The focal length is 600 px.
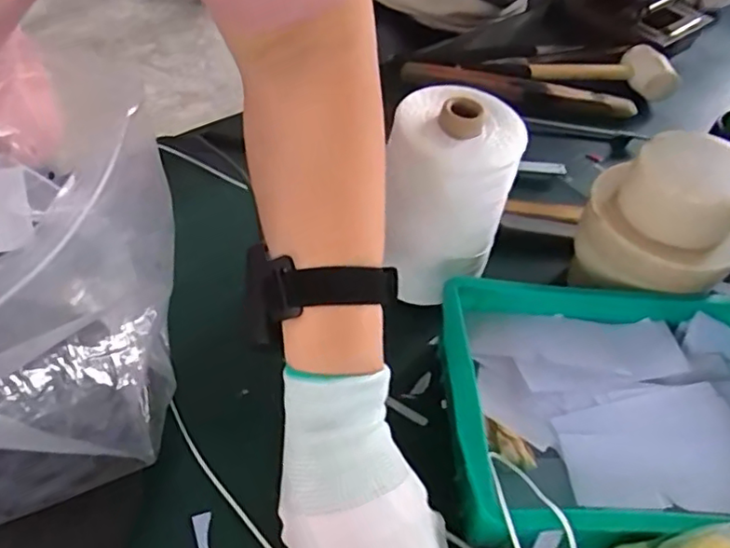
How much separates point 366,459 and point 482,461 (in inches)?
3.02

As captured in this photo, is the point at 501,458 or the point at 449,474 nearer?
the point at 501,458

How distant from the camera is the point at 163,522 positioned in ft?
1.262

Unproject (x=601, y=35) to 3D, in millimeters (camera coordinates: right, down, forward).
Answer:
(311, -321, 830)

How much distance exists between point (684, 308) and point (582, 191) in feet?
0.685

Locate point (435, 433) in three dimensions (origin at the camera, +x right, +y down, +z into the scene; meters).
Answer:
(0.048, 0.116, 0.461)

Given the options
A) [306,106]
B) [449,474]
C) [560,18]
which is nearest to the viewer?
[306,106]

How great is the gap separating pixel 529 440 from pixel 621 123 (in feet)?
1.510

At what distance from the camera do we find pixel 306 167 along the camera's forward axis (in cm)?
32.6

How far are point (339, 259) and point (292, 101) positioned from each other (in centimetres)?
9.0

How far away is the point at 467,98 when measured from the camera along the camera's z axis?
446 mm

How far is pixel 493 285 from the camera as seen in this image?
1.526 ft

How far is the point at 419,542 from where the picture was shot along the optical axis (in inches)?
13.28

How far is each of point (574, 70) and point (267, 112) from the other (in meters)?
0.585

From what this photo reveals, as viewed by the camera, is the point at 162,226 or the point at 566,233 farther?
the point at 566,233

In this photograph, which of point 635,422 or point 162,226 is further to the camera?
point 635,422

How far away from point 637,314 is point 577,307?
4.4 centimetres

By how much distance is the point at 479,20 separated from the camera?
0.974 meters

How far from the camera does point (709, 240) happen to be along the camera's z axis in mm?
449

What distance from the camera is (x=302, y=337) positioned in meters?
0.341

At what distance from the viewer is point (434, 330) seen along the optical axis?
511mm

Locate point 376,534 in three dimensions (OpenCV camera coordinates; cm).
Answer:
(0.4, 13.2, 32.0)

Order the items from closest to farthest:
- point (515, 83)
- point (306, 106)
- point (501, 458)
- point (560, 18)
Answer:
point (306, 106) → point (501, 458) → point (515, 83) → point (560, 18)
